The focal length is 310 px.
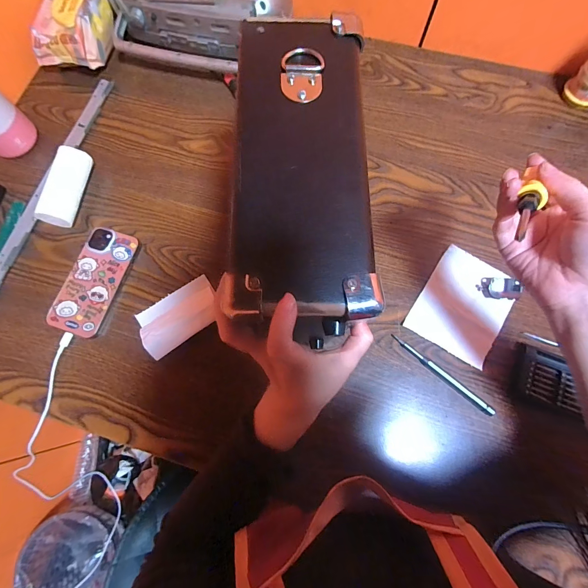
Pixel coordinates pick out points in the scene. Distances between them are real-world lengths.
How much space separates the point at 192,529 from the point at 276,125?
377 millimetres

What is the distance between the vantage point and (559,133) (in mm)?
467

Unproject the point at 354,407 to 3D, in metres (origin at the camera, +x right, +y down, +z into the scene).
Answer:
(0.072, 0.136, 0.372)

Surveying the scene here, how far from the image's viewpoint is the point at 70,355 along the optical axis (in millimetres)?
394

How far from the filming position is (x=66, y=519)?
2.553 feet

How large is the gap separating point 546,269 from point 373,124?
0.339 metres

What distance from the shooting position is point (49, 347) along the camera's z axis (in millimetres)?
395

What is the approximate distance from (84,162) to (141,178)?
72 millimetres

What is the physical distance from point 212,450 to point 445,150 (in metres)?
0.520

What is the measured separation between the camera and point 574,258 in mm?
224

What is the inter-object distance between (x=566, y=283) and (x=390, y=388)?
0.213m

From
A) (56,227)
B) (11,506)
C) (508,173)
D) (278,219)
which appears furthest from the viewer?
(11,506)

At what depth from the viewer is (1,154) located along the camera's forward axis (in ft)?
1.477

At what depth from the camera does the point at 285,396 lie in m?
0.254

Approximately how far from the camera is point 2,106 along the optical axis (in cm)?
41.5

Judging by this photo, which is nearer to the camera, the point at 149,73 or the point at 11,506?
the point at 149,73

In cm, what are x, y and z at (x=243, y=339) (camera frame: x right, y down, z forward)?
(-3.6, 3.2, 22.0)

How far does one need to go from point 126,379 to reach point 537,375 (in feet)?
1.632

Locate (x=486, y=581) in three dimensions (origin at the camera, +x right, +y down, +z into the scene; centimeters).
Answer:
(11.5, 17.2, 18.5)

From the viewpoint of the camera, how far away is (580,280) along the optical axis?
8.75 inches

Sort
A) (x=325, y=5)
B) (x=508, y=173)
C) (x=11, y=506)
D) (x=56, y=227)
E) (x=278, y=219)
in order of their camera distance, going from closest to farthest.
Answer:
1. (x=278, y=219)
2. (x=508, y=173)
3. (x=56, y=227)
4. (x=325, y=5)
5. (x=11, y=506)

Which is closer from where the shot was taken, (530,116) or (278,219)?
(278,219)

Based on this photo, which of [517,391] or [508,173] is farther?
[517,391]
